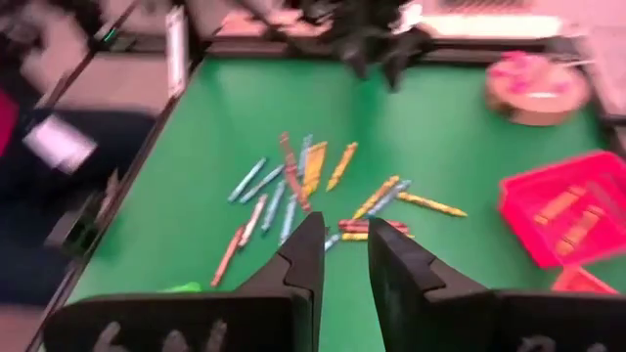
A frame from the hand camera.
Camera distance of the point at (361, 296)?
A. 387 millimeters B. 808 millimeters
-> A.
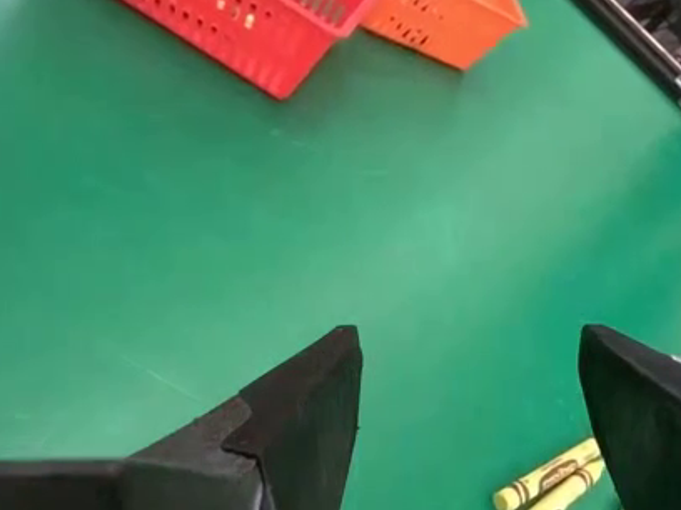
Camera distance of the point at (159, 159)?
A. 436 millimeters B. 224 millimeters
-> B.
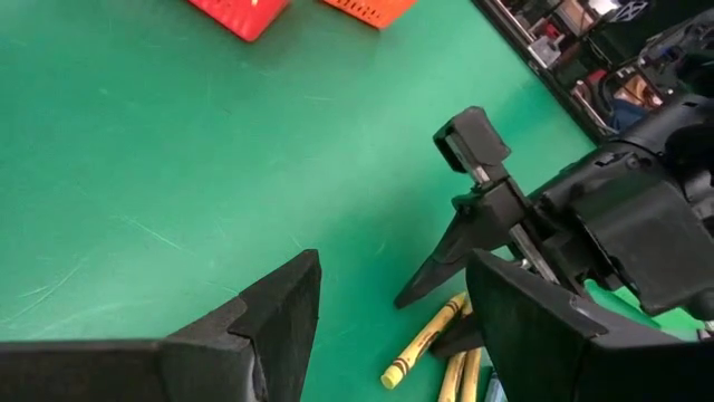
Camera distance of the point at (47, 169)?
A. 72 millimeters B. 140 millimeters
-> B.
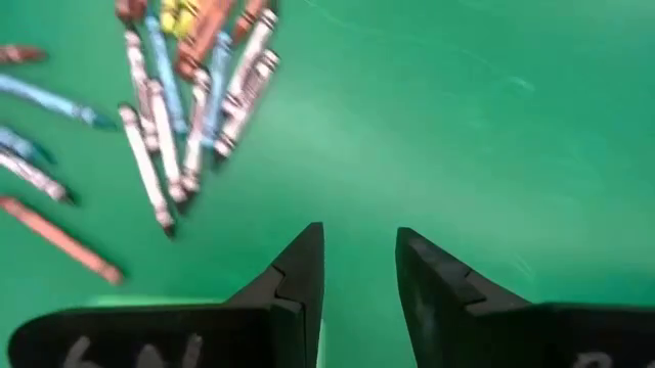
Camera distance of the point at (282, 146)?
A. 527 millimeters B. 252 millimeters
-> B.
